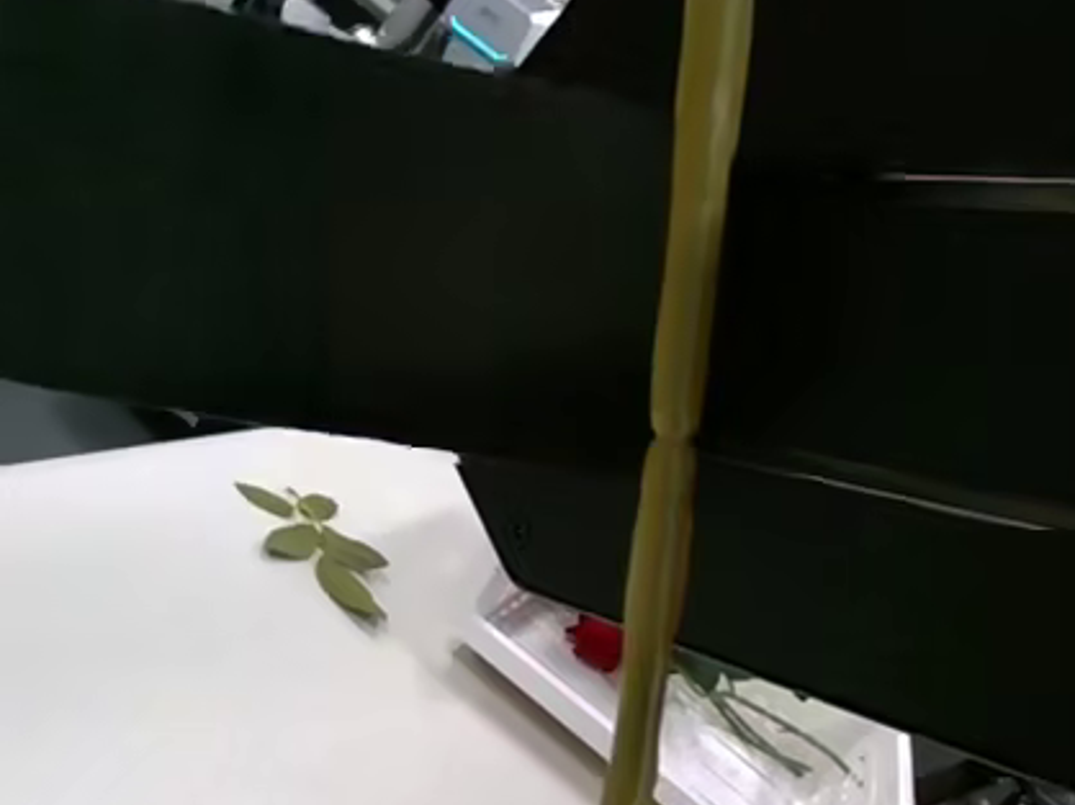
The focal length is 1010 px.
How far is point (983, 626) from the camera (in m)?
0.078
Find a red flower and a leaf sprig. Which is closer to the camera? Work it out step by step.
Red flower: pixel (592, 641), depth ≈ 85.1 cm
Leaf sprig: pixel (345, 572), depth ≈ 74.1 cm
Depths: 74.1 < 85.1
Closer: leaf sprig
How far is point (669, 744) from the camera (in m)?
0.826
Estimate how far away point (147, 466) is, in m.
0.700
